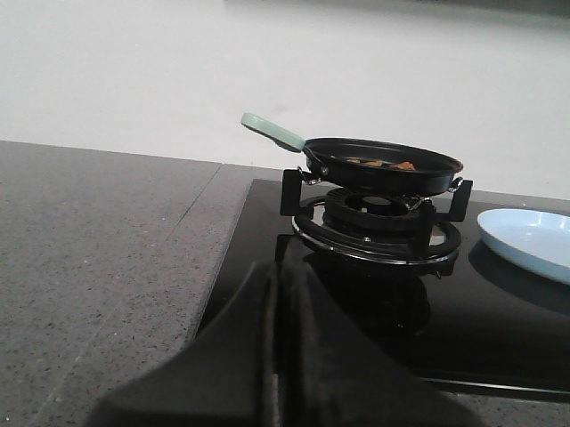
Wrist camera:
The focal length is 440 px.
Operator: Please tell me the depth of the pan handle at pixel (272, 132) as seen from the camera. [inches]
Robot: ~15 inches
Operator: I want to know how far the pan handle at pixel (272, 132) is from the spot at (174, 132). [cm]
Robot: ~40 centimeters
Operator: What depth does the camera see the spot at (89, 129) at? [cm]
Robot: ~74 centimeters
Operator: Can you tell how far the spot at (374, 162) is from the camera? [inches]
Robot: ~19 inches
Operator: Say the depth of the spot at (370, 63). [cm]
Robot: ~70 centimeters
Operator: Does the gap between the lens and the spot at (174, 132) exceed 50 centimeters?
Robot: Yes
